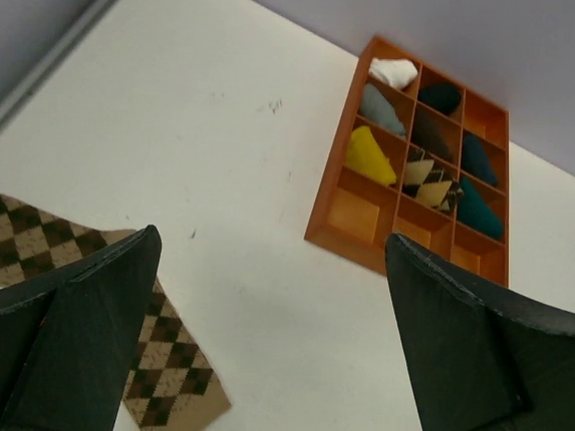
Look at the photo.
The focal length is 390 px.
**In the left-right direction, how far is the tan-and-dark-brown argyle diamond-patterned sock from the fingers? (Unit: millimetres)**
243mm left

